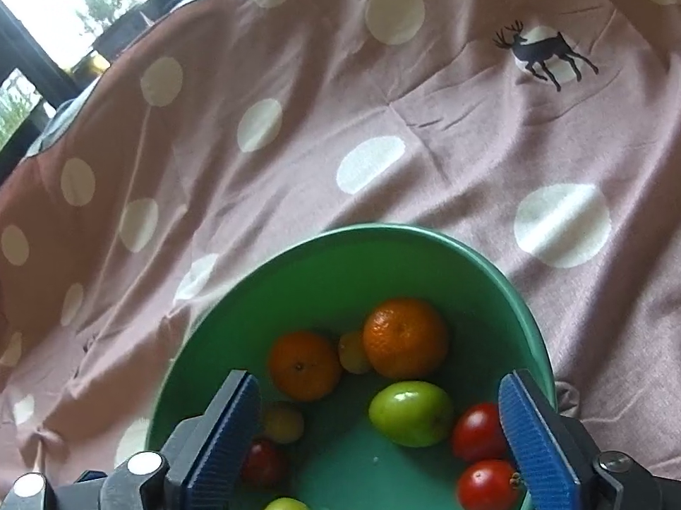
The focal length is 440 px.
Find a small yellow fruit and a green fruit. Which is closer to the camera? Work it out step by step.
Small yellow fruit: at (351, 353), depth ~ 24.4 cm
Green fruit: at (411, 414), depth ~ 19.7 cm
Compare the depths: 19.7 < 24.4
Closer: green fruit
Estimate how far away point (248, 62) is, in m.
0.480
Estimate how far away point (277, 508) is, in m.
0.195
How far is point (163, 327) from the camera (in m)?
0.331
